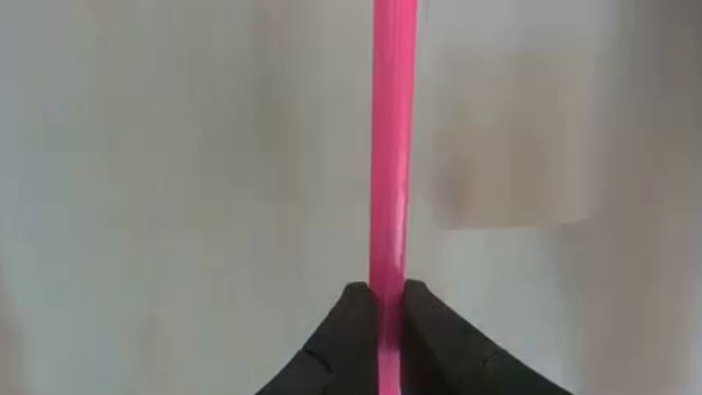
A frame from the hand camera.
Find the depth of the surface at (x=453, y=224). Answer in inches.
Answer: About 6.3 in.
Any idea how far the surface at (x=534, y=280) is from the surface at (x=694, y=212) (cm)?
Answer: About 5.1 cm.
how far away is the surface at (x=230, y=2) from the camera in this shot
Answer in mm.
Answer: About 141 mm.
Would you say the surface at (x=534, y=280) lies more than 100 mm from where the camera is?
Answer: Yes.
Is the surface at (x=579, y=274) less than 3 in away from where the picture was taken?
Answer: No.
